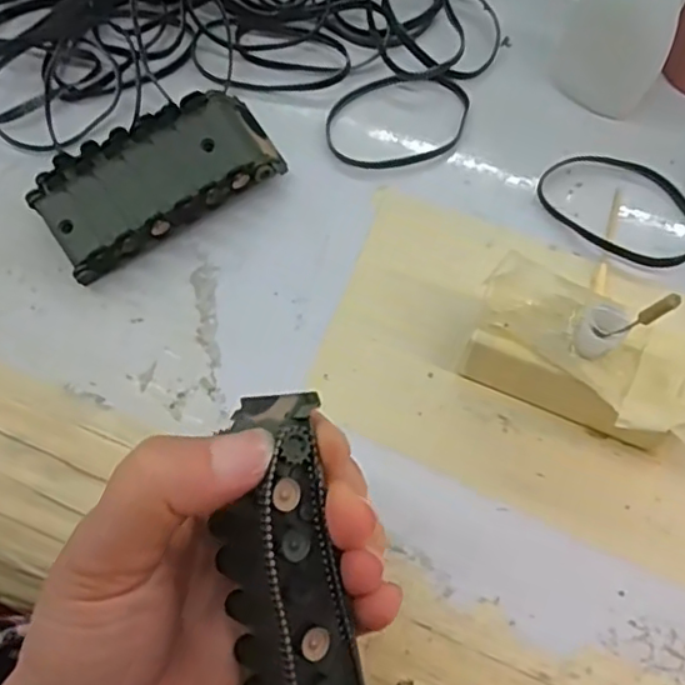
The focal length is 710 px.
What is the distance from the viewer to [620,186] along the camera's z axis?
312 millimetres

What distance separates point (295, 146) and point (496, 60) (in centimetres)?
10.8

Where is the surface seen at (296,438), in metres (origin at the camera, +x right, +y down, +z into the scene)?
(-0.011, 0.024, 0.178)

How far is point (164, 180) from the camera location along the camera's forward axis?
11.45 inches

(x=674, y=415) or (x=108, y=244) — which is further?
(x=108, y=244)

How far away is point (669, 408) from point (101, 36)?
11.94 inches

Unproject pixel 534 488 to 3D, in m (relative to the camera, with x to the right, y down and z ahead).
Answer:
(0.069, 0.052, 0.255)

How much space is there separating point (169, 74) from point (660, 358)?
250mm

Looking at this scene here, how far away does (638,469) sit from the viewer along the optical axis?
0.26 metres

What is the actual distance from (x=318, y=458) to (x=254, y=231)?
15.2cm

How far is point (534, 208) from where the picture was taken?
0.31m

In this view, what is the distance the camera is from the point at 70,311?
0.957 feet

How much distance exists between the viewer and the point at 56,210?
0.29 meters

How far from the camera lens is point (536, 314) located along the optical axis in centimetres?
24.8

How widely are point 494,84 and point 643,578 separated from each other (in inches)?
8.87

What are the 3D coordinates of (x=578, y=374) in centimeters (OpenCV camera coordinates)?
(8.0, 1.1, 24.1)

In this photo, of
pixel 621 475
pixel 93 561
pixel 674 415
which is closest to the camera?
pixel 93 561

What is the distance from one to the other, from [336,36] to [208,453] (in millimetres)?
244

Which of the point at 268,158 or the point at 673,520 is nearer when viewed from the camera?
the point at 673,520

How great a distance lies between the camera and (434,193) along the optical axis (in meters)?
0.31

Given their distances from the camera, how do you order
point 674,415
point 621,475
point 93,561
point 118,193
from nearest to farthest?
point 93,561 → point 674,415 → point 621,475 → point 118,193

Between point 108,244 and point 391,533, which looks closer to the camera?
point 391,533

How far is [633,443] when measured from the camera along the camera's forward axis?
0.26 m
